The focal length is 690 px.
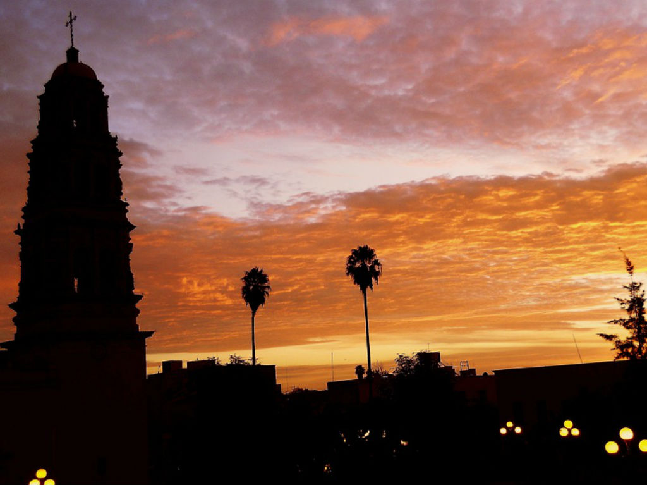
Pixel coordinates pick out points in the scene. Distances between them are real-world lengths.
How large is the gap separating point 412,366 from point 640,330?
21.4m

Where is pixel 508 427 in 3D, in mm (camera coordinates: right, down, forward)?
(12137, 12116, 45281)

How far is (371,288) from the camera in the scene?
76.4 metres

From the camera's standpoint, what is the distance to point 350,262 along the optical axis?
7719 centimetres

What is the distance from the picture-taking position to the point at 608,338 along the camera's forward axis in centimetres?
5753

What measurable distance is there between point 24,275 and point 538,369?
40.1 m

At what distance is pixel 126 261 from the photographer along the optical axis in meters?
42.1

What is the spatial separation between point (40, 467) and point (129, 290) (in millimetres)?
10933

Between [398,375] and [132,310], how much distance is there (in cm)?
2925

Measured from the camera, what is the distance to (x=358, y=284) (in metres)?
76.5

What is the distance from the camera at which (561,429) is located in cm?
3325

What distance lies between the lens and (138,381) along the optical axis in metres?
41.5

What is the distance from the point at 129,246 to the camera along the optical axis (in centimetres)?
4250

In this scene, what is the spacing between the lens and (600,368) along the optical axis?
5509 centimetres

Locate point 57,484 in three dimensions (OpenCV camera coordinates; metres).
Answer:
(-14.46, 13.14, 37.53)

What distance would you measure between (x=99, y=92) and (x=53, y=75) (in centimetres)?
296

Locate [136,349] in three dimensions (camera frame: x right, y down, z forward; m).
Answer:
(-11.31, 6.48, 41.62)
